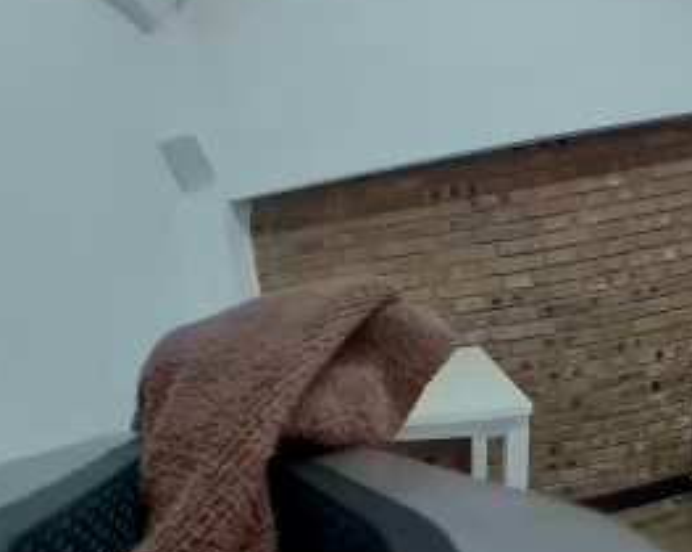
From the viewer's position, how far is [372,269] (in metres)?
1.585

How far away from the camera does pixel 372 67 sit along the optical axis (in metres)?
1.415

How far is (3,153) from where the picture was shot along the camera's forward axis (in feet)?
2.054

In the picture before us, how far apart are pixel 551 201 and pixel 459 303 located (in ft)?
1.665

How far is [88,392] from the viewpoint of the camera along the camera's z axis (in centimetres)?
81.8

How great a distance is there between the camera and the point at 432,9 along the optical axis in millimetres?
1381

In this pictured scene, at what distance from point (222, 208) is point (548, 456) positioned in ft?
5.158

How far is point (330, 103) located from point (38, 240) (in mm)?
1122

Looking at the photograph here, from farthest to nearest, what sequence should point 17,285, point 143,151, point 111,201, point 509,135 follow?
point 509,135, point 143,151, point 111,201, point 17,285

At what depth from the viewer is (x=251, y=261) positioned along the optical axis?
5.309 feet

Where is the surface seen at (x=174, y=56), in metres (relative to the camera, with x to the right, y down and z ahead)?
(-0.613, -0.862, 1.308)

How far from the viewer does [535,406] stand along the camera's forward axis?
4.995ft

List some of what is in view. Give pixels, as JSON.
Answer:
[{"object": "brick wall", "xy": [619, 253]}]

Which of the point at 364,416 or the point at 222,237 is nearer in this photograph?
the point at 364,416

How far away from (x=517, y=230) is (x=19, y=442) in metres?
1.649

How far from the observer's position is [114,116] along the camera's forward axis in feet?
3.464

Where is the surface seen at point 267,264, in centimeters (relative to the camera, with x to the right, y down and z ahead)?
(-32.0, -4.8, 163.6)

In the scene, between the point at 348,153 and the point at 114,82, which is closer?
the point at 114,82
